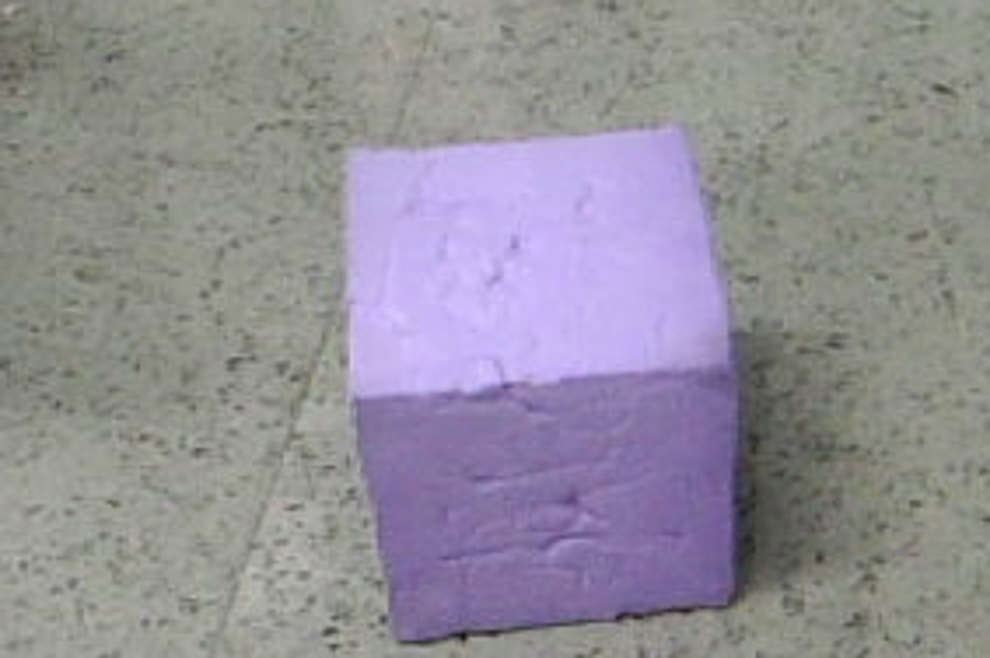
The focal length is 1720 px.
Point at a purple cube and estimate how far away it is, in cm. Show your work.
Position in the image: (536, 299)
Edges: (525, 142), (562, 620)
Apparent span = √((562 - 525)² + (620 - 142)²) = 479 px
Actual span ≈ 8.1 cm
Depth = focal length × actual span / apparent span = 1720 × 8.1 / 479 = 29.1 cm
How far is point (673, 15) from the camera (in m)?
0.421
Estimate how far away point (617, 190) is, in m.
0.282
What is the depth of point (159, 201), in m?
0.382
